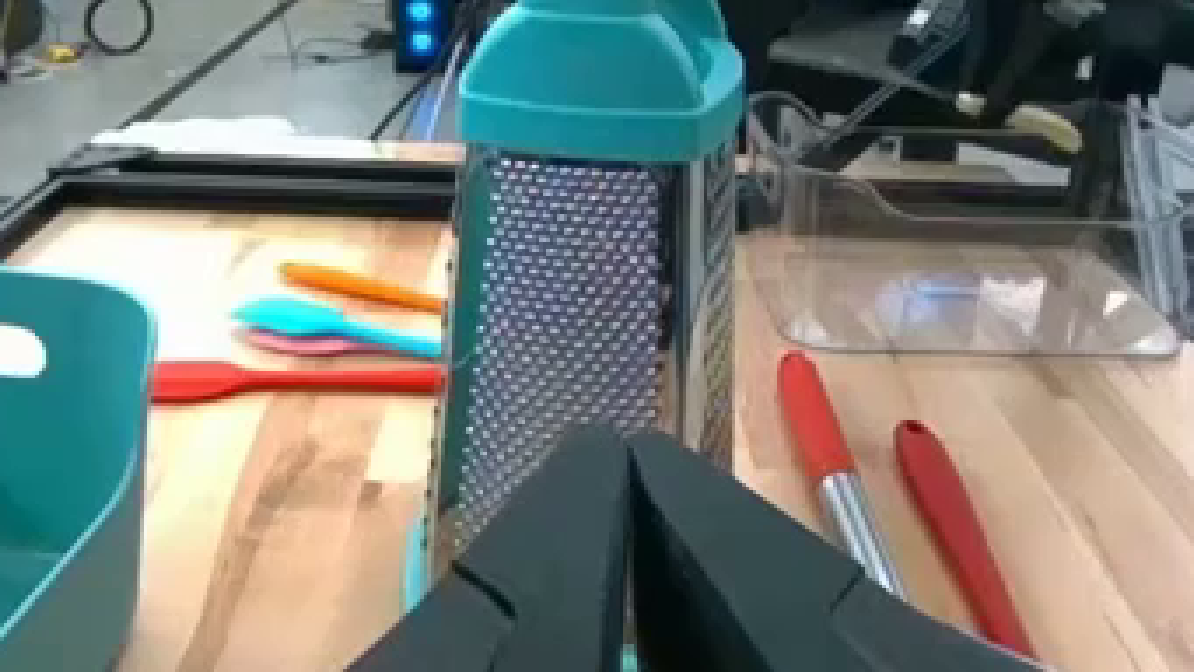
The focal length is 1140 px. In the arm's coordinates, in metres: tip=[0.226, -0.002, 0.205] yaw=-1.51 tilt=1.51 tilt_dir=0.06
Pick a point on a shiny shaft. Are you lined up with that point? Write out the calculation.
Shiny shaft: pixel (842, 488)
Spot straight below the gripper: below the picture
Gap right in the picture ≈ 0.126 m
Gap up in the picture ≈ 0.306 m
Picture right, in the arm's axes = (cos(yaw), sin(yaw)) = (cos(-1.51), sin(-1.51)) = (0.061, -0.998)
Picture up, in the arm's axes = (-sin(yaw), cos(yaw)) = (0.998, 0.061)
Move = gap right × picture right + gap up × picture up = 0.126 × (0.061, -0.998) + 0.306 × (0.998, 0.061) = (0.313, -0.107) m
Goal = tip + move = (0.226, -0.002) + (0.313, -0.107) = (0.539, -0.109) m
Length of the move = √(0.313² + (-0.107)²) = 0.331 m
Lined up (within 0.02 m)? 0.331 ≥ 0.02, so no
